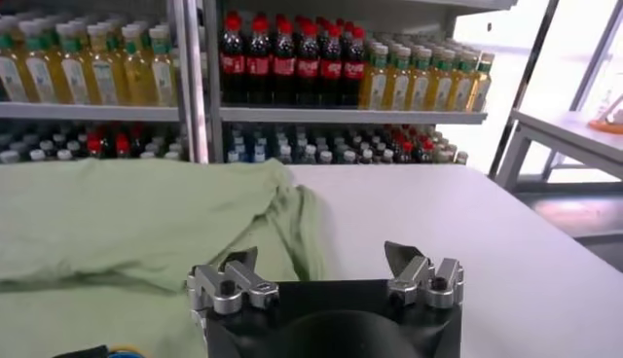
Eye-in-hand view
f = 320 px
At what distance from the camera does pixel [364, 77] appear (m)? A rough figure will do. 1.01
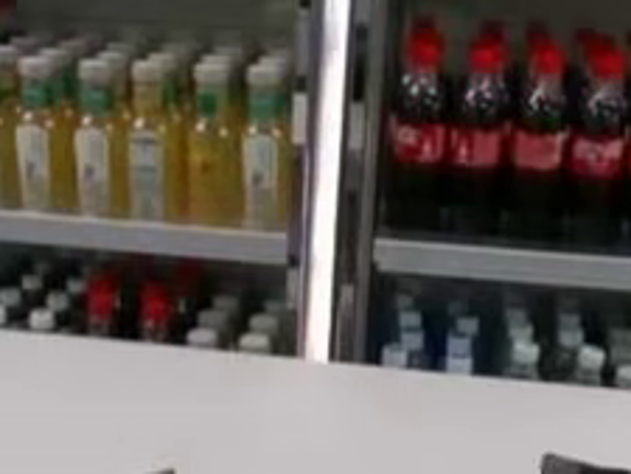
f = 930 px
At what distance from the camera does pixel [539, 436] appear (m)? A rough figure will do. 0.54
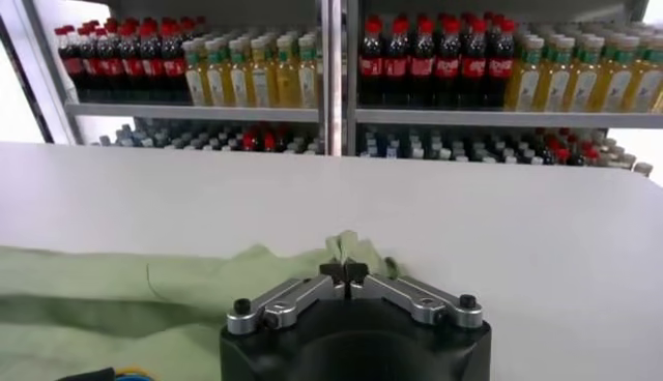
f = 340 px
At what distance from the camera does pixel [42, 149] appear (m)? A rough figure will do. 0.59
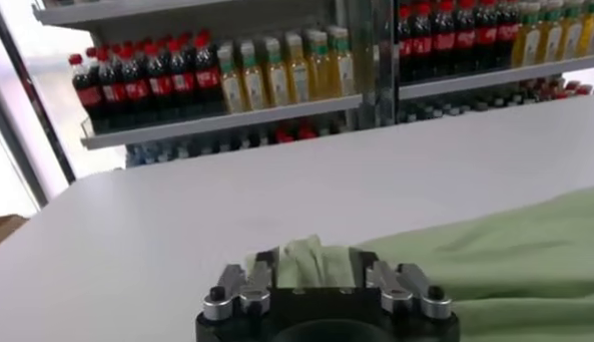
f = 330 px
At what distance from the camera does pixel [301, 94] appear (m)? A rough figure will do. 1.05
